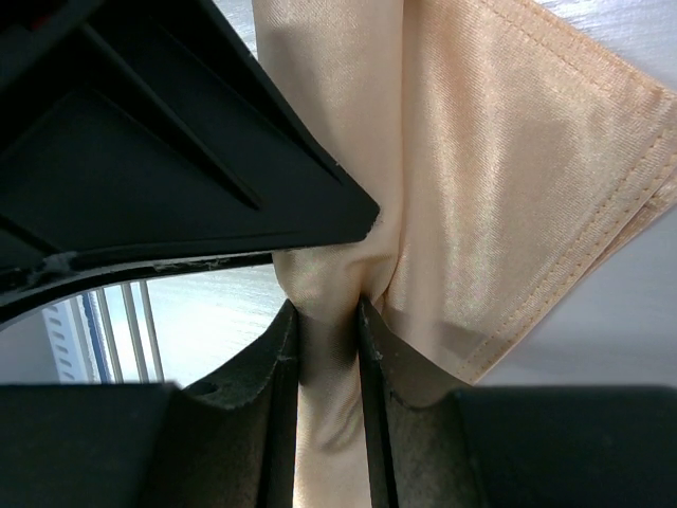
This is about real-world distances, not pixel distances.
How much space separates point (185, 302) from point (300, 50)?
5.49 inches

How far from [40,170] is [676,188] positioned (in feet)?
0.428

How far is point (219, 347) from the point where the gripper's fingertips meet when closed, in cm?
7.9

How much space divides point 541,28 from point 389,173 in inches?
2.02

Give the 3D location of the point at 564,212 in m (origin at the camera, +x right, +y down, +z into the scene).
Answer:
(0.058, -0.011, 0.104)

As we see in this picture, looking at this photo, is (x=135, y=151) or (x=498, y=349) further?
(x=498, y=349)

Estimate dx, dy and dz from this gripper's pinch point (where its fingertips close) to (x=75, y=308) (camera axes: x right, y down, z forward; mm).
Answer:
(-169, 14, 120)

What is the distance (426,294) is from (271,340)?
5.2 cm

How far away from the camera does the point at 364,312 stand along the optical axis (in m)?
0.130

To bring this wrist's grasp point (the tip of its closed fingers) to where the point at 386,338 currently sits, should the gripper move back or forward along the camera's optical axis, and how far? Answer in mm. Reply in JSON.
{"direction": "back", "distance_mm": 37}

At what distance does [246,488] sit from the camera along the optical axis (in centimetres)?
6.3

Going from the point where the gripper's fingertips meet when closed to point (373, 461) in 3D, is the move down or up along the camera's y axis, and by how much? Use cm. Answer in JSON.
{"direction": "down", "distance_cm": 3.5}

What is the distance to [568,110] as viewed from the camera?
99 millimetres

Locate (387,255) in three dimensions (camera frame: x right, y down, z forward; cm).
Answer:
(1.6, 0.0, 12.8)

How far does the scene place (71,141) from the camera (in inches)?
2.99

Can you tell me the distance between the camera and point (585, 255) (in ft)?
0.342

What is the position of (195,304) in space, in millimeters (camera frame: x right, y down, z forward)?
(-69, 24, 202)

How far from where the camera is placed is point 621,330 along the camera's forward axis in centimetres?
10.4

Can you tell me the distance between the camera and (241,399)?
71 millimetres

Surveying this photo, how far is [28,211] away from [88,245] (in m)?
0.011

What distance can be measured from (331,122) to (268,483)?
0.296 feet

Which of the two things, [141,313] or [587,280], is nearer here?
[587,280]

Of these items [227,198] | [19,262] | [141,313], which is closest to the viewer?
[19,262]

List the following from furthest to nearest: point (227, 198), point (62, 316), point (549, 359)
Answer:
point (62, 316) → point (549, 359) → point (227, 198)

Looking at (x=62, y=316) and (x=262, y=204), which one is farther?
(x=62, y=316)

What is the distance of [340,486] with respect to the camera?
157 mm

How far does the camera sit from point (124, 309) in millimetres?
239
